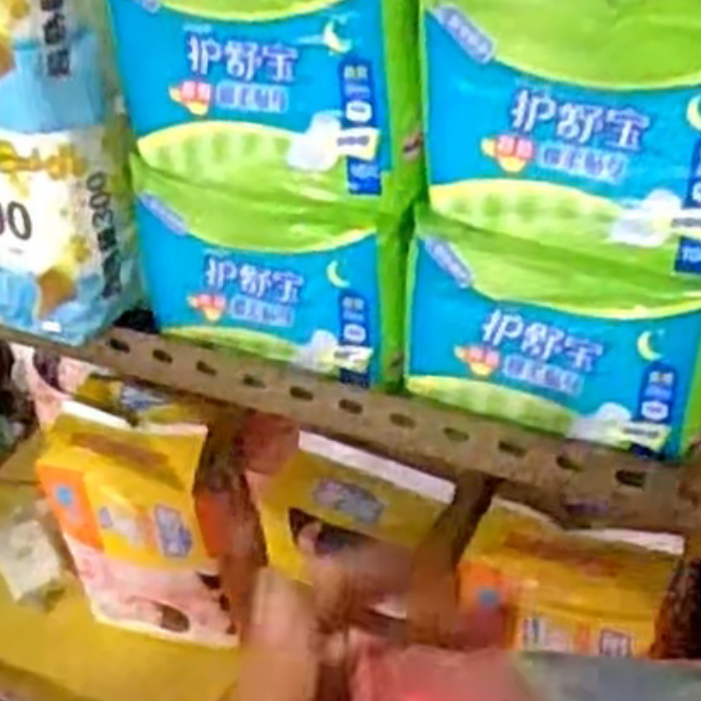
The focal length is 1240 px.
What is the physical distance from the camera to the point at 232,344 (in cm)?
56.8

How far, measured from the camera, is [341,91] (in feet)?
1.580

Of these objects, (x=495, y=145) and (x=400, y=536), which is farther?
(x=400, y=536)

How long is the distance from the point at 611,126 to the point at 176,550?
1.715 feet

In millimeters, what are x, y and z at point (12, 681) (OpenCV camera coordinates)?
(-279, 273, 997)

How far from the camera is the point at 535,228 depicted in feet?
1.550

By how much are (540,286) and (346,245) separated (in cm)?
9.0

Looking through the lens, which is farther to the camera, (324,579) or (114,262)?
(324,579)

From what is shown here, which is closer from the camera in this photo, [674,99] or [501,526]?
[674,99]

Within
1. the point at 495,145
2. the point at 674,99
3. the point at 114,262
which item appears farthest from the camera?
the point at 114,262

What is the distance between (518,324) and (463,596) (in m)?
0.310

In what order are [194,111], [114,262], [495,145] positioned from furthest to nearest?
[114,262] > [194,111] > [495,145]

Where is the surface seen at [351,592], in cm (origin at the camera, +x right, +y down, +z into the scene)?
(0.1, 15.1, 76.1)

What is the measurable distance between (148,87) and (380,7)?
0.111 meters

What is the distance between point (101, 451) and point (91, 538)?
0.072m

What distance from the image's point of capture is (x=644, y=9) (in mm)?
405

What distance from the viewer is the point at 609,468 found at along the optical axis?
49.2 centimetres

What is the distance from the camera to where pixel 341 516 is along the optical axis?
0.767 m

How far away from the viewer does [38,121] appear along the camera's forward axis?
52.2 cm

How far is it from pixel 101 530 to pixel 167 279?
1.123ft

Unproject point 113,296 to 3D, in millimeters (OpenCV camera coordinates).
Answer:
(-111, -24, 586)

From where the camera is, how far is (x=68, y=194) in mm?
543

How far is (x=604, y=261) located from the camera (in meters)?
0.462
